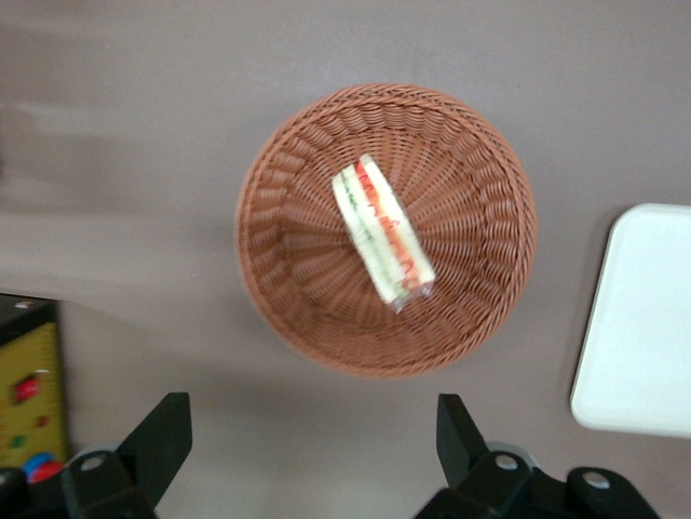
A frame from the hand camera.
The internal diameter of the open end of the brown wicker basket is 11 inches.
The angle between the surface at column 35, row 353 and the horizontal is 88 degrees.
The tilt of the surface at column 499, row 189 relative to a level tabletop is 63 degrees.
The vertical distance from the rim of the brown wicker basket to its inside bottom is 2 inches.
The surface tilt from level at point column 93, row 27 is 0 degrees.
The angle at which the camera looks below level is 76 degrees.
